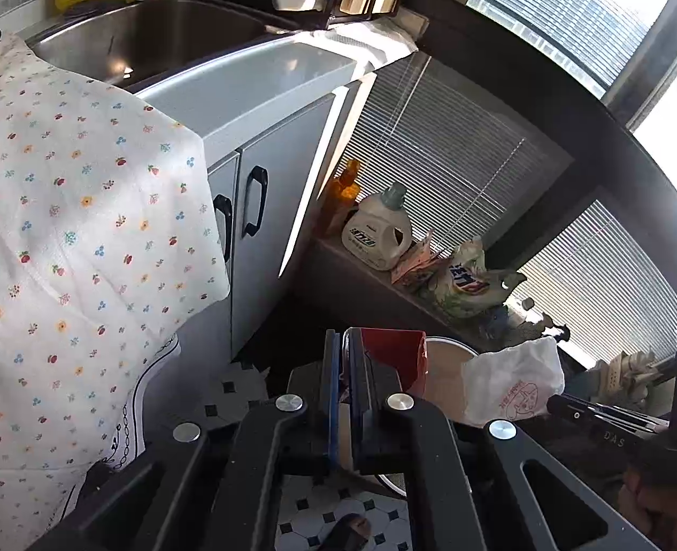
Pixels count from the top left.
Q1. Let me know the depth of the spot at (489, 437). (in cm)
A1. Roughly 6.3cm

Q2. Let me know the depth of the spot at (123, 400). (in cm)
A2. Roughly 24.4cm

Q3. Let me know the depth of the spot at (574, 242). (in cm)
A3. Roughly 65.0cm

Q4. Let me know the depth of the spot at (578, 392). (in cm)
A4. Roughly 79.7cm

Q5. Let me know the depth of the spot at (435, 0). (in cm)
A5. Roughly 42.6cm

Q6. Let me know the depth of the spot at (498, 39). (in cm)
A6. Roughly 43.7cm

